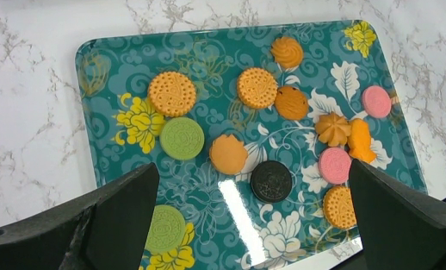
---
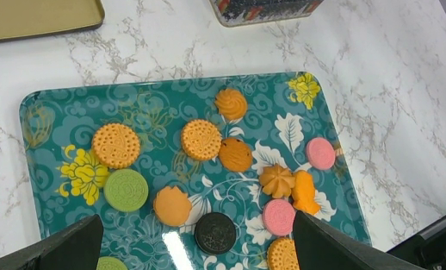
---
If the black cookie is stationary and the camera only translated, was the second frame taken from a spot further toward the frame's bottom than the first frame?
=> no
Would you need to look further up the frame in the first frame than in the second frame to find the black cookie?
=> yes
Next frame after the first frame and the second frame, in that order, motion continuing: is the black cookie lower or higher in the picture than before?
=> lower
